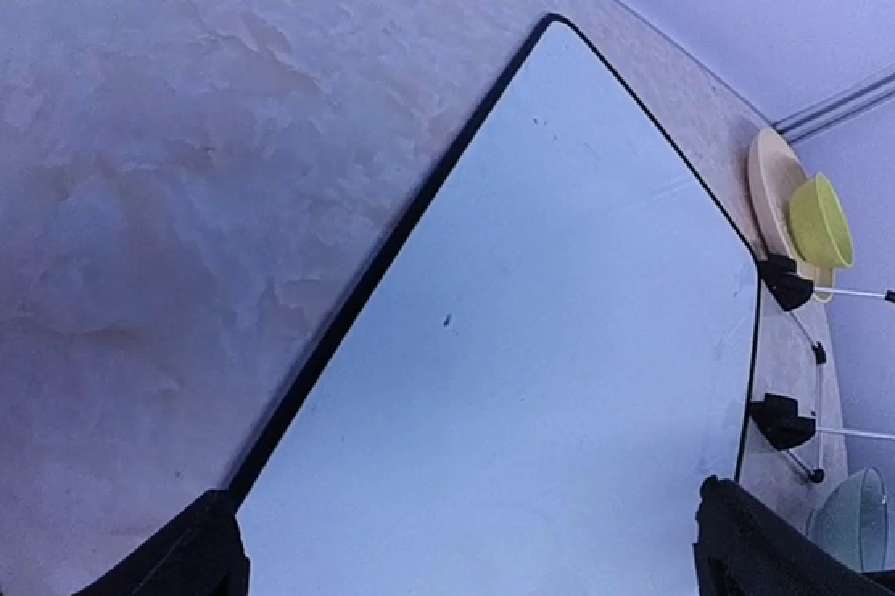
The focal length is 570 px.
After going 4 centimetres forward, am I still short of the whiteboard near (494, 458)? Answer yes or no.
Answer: yes
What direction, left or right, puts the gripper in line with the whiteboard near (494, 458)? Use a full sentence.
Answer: In the photo, the whiteboard near (494, 458) is found to the right of the gripper.
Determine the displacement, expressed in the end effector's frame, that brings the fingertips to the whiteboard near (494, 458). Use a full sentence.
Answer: The fingertips will meet the whiteboard near (494, 458) after a gripper-frame move of 1.4 centimetres to the right, 10.1 centimetres down and 10.8 centimetres forward.
